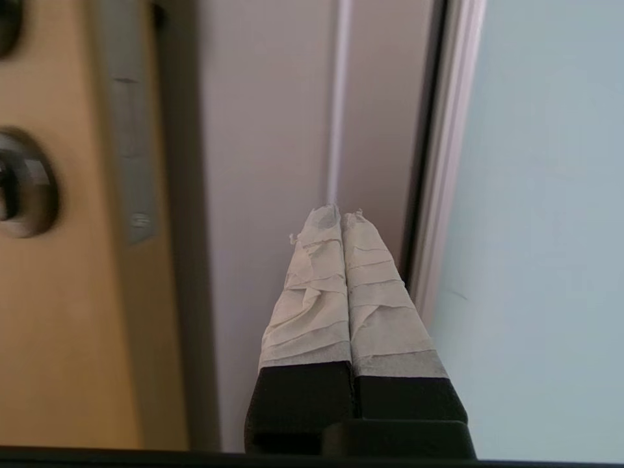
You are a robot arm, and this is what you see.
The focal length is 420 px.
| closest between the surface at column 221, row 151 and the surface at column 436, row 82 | the surface at column 436, row 82 |
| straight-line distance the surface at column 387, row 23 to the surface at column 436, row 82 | 4.6 cm |
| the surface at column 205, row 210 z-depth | 32.4 cm |
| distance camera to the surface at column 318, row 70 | 27.0 cm |
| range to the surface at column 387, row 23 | 25.9 cm |
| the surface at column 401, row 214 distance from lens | 28.8 cm |
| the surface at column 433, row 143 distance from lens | 27.5 cm |
